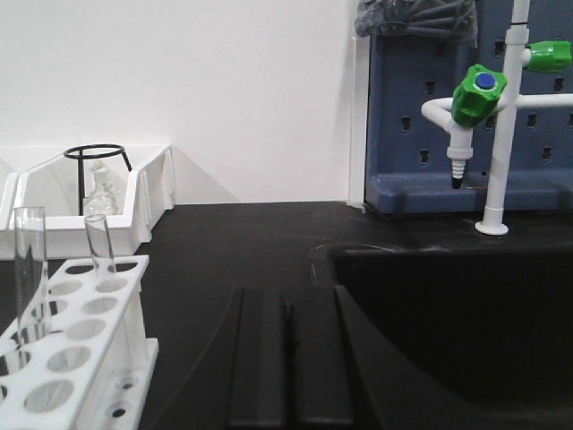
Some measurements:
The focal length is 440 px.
Operator: From this vantage point, how far off is the spot at 139,201? (Unit: mm) A rough figure will do.
Robot: 601
Operator: Please estimate how far the spot at 427,143 lies from the spot at 71,177. (Unit: mm) A rough figure will do.
Robot: 573
Operator: How far off is the spot at 427,143 from whoever took this picture? (Unit: mm) A rough figure will do.
Robot: 744
Operator: What is the distance between the camera and the spot at 508,190? (Unit: mm) A rough figure will do.
Robot: 696
Operator: Tell me the distance between the camera and the spot at 83,128. (Unit: mm) A rough figure will do.
Robot: 758
Operator: Compute the norm of the vector from the spot at 83,128 to the spot at 508,190. (Unit: mm) A rough figure will do.
Robot: 698
Operator: Give the 3D distance separating the spot at 139,201 and the spot at 65,184. (Unit: mm) A rough figure will do.
Robot: 164
